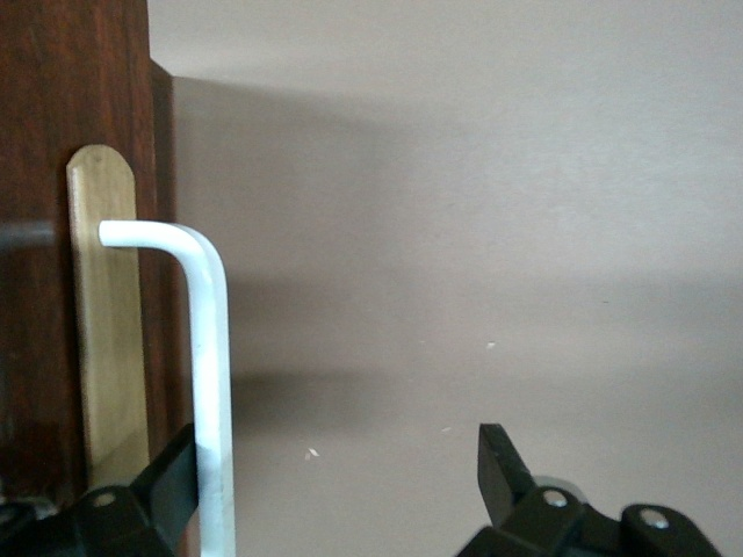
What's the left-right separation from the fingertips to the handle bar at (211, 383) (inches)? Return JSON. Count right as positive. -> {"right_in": -1.4}
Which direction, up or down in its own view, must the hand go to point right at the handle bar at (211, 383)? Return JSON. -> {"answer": "up"}
